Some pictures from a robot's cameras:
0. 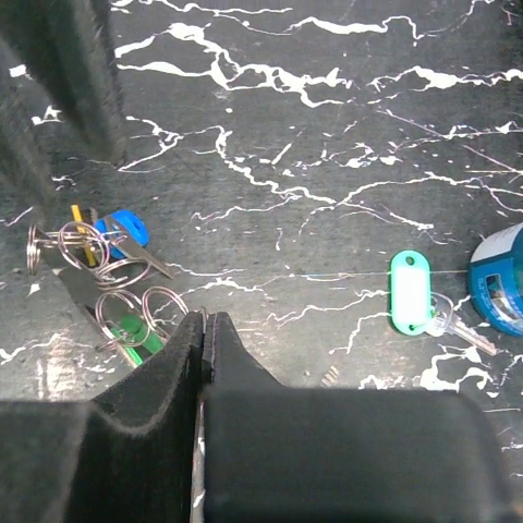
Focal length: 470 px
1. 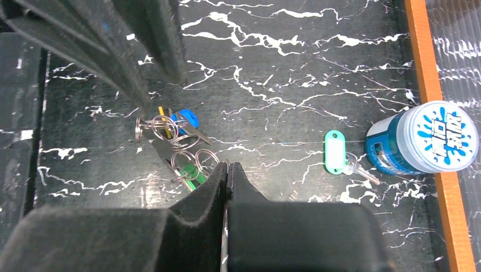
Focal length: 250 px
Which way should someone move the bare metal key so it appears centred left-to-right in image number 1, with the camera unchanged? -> left
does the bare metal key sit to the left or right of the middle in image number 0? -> right
